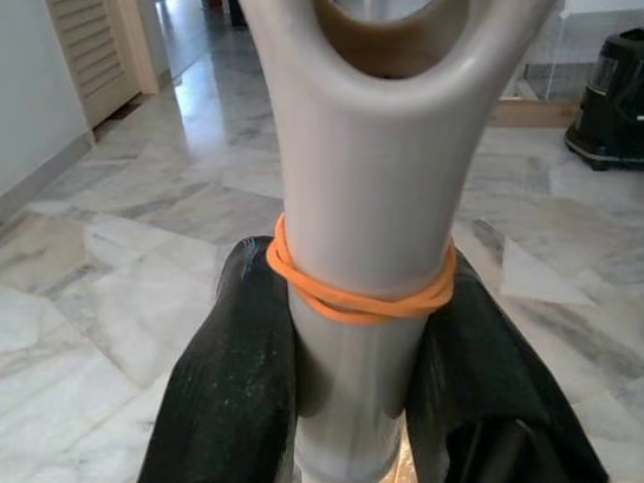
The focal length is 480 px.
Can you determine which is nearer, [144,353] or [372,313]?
[372,313]

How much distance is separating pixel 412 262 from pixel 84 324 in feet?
4.121

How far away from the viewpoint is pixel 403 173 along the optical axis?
0.067 m

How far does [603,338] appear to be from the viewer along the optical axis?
104.0 cm

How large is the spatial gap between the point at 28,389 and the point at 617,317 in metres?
1.281

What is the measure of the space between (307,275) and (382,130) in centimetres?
2.2

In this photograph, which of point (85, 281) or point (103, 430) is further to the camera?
point (85, 281)

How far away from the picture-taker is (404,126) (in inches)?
2.57

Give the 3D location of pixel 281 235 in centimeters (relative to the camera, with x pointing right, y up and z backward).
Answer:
(-0.6, 0.1, -7.1)

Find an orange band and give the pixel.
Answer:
(363,305)

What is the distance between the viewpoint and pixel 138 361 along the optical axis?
105.0cm

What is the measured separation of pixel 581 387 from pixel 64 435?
99.7cm

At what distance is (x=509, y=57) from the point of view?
0.068 m

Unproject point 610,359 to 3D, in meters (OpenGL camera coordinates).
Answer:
(0.583, -0.239, -0.998)

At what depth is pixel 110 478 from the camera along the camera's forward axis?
0.849m

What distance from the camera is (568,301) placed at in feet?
3.715

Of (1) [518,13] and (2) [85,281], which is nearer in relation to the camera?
(1) [518,13]

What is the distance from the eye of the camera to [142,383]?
100.5 cm
